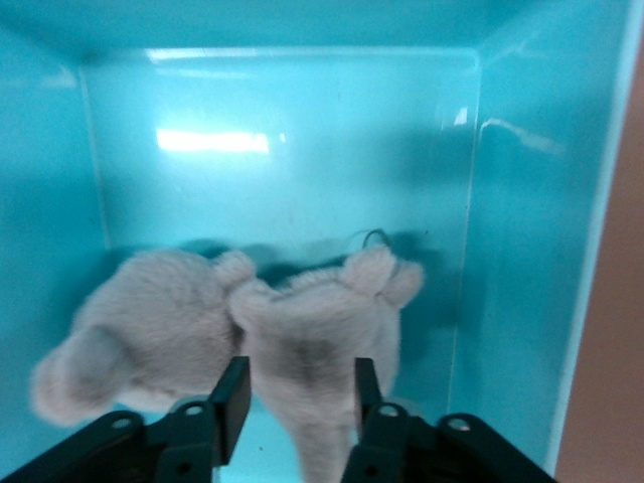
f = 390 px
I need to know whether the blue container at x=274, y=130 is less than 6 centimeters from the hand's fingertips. no
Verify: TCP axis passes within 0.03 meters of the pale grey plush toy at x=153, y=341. no
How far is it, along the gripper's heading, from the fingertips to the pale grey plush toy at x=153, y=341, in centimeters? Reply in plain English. The approach depth from the fingertips to the pale grey plush toy at x=153, y=341 is about 2.0 centimeters.
